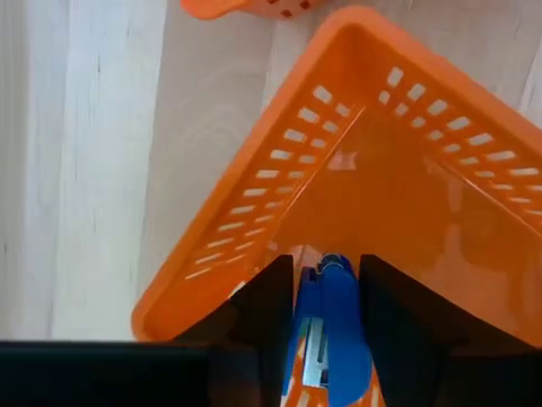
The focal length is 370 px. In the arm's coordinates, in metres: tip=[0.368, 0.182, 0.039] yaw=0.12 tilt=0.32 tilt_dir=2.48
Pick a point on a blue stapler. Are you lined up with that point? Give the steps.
Blue stapler: at (328, 328)
Going straight down, the gripper lands at: (325, 271)
Error right in the image: about 0.004 m
Error up in the image: about -0.011 m
Image right, in the arm's axes = (cos(yaw), sin(yaw)) = (cos(0.12), sin(0.12)) = (0.993, 0.120)
Image up, in the arm's axes = (-sin(yaw), cos(yaw)) = (-0.120, 0.993)
Move = error right * image right + error up * image up = 0.004 * (0.993, 0.120) + (-0.011) * (-0.120, 0.993) = (0.005, -0.010) m
Target = tip + move = (0.368, 0.182) + (0.005, -0.010) = (0.373, 0.172) m
Distance to move = sqrt(0.005^2 + (-0.010)^2) = 0.011 m
Lined up (within 0.02 m)? 0.011 < 0.02, so yes
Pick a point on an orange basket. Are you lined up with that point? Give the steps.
Orange basket: at (435, 204)
Going straight down, the gripper lands at: (325, 271)
Error right in the image: about 0.037 m
Error up in the image: about 0.016 m
Image right, in the arm's axes = (cos(yaw), sin(yaw)) = (cos(0.12), sin(0.12)) = (0.993, 0.120)
Image up, in the arm's axes = (-sin(yaw), cos(yaw)) = (-0.120, 0.993)
Move = error right * image right + error up * image up = 0.037 * (0.993, 0.120) + 0.016 * (-0.120, 0.993) = (0.035, 0.020) m
Target = tip + move = (0.368, 0.182) + (0.035, 0.020) = (0.403, 0.202) m
Distance to move = sqrt(0.035^2 + 0.020^2) = 0.040 m
Lined up (within 0.02 m)? 0.040 >= 0.02, so no
